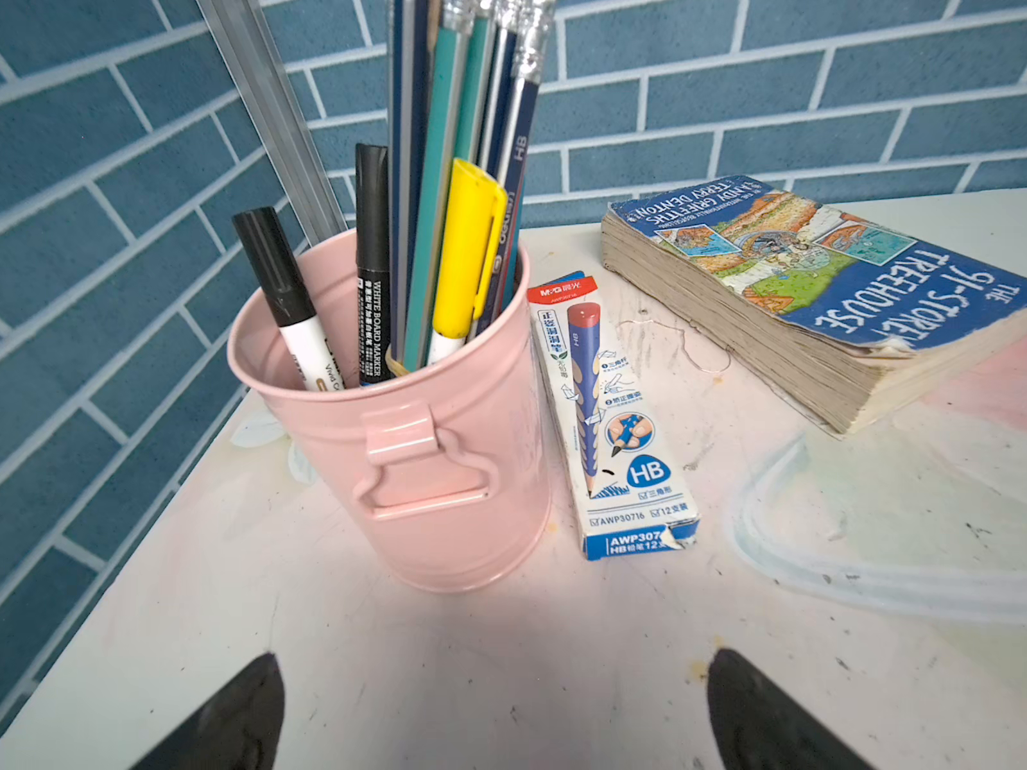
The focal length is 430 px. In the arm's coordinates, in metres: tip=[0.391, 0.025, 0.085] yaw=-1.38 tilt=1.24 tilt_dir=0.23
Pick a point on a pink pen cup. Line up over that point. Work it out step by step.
Pink pen cup: pixel (425, 447)
Spot straight below the gripper: (525, 733)
Error right in the image ≈ -0.016 m
Error up in the image ≈ 0.043 m
Image right, in the arm's axes = (cos(yaw), sin(yaw)) = (cos(-1.38), sin(-1.38)) = (0.190, -0.982)
Image up, in the arm's axes = (-sin(yaw), cos(yaw)) = (0.982, 0.190)
Move = error right * image right + error up * image up = -0.016 * (0.190, -0.982) + 0.043 * (0.982, 0.190) = (0.039, 0.024) m
New position = tip + move = (0.391, 0.025) + (0.039, 0.024) = (0.430, 0.049) m
Distance to move = sqrt(0.039^2 + 0.024^2) = 0.046 m
Lined up before moving (within 0.02 m)? 0.046 >= 0.02, so no
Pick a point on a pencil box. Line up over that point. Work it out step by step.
Pencil box: pixel (634, 504)
Spot straight below the gripper: (525, 733)
Error right in the image ≈ 0.053 m
Error up in the image ≈ 0.072 m
Image right, in the arm's axes = (cos(yaw), sin(yaw)) = (cos(-1.38), sin(-1.38)) = (0.190, -0.982)
Image up, in the arm's axes = (-sin(yaw), cos(yaw)) = (0.982, 0.190)
Move = error right * image right + error up * image up = 0.053 * (0.190, -0.982) + 0.072 * (0.982, 0.190) = (0.081, -0.038) m
New position = tip + move = (0.391, 0.025) + (0.081, -0.038) = (0.472, -0.013) m
Distance to move = sqrt(0.081^2 + (-0.038)^2) = 0.089 m
Lined up before moving (within 0.02 m)? 0.089 >= 0.02, so no
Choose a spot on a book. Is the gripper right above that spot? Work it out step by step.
Book: pixel (852, 311)
Spot straight below the gripper: (525, 733)
Error right in the image ≈ 0.172 m
Error up in the image ≈ 0.148 m
Image right, in the arm's axes = (cos(yaw), sin(yaw)) = (cos(-1.38), sin(-1.38)) = (0.190, -0.982)
Image up, in the arm's axes = (-sin(yaw), cos(yaw)) = (0.982, 0.190)
Move = error right * image right + error up * image up = 0.172 * (0.190, -0.982) + 0.148 * (0.982, 0.190) = (0.178, -0.141) m
New position = tip + move = (0.391, 0.025) + (0.178, -0.141) = (0.569, -0.116) m
Distance to move = sqrt(0.178^2 + (-0.141)^2) = 0.227 m
Lined up (within 0.02 m)? 0.227 >= 0.02, so no
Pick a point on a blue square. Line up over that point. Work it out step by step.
Blue square: pixel (31, 263)
Spot straight below the gripper: (525, 733)
Error right in the image ≈ -0.255 m
Error up in the image ≈ 0.194 m
Image right, in the arm's axes = (cos(yaw), sin(yaw)) = (cos(-1.38), sin(-1.38)) = (0.190, -0.982)
Image up, in the arm's axes = (-sin(yaw), cos(yaw)) = (0.982, 0.190)
Move = error right * image right + error up * image up = -0.255 * (0.190, -0.982) + 0.194 * (0.982, 0.190) = (0.142, 0.287) m
New position = tip + move = (0.391, 0.025) + (0.142, 0.287) = (0.533, 0.312) m
Distance to move = sqrt(0.142^2 + 0.287^2) = 0.320 m
Lined up before moving (within 0.02 m)? 0.320 >= 0.02, so no
